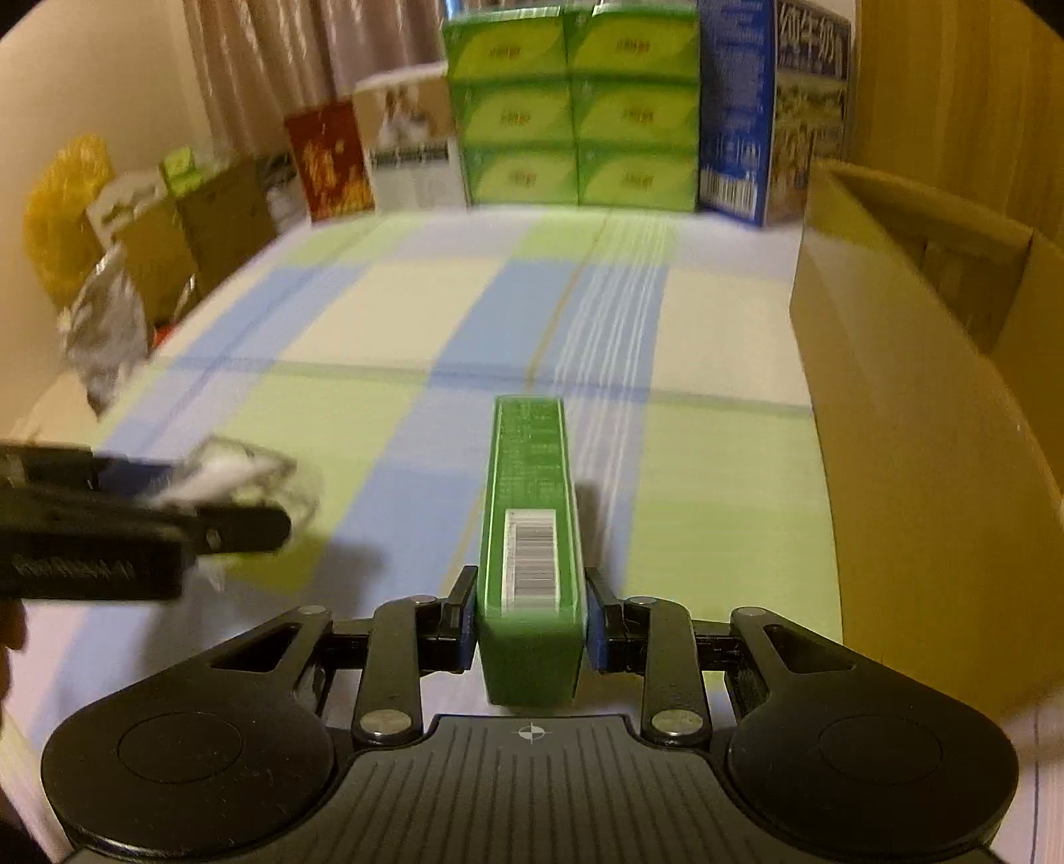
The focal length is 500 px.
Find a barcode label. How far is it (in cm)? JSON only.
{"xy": [531, 559], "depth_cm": 12.3}
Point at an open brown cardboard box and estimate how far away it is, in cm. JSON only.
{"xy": [931, 373], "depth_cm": 11.7}
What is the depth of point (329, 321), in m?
0.392
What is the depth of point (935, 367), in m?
0.114
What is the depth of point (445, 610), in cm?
10.3
